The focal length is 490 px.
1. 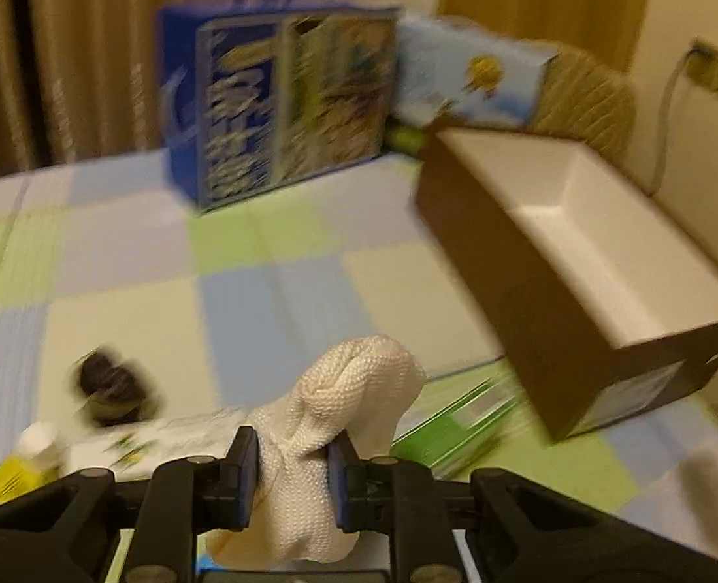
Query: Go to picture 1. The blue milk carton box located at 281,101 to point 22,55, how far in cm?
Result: 117.1
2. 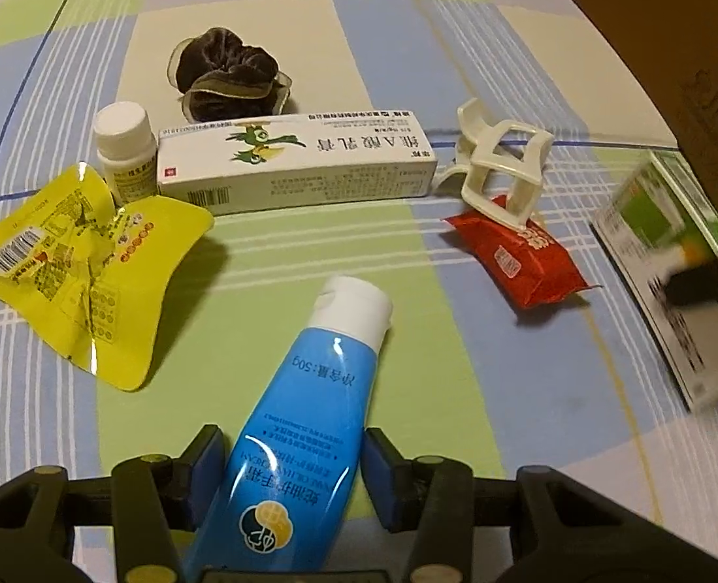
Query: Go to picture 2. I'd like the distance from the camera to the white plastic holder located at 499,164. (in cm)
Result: 18.9
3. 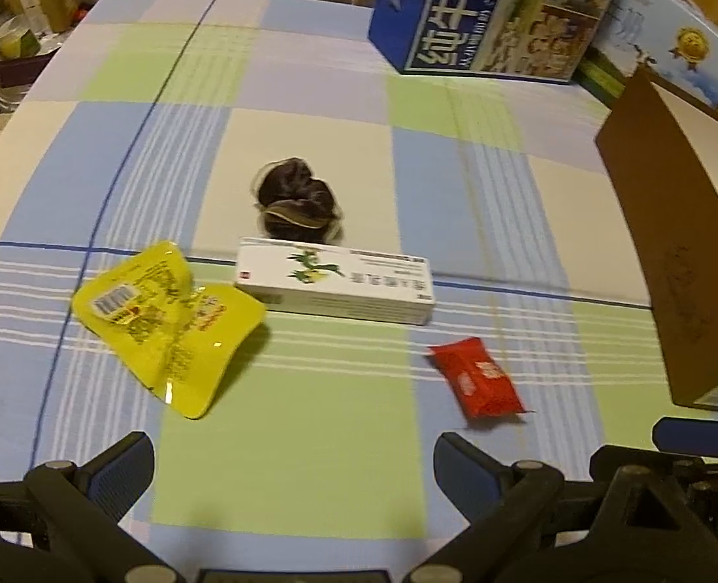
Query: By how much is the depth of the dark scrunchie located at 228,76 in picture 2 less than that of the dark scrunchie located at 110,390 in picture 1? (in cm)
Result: 8.6
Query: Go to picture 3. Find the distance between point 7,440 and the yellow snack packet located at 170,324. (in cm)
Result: 12.0
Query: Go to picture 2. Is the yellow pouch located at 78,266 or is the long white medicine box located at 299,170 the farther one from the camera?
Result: long white medicine box
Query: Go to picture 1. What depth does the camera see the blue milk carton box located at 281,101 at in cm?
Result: 50.5
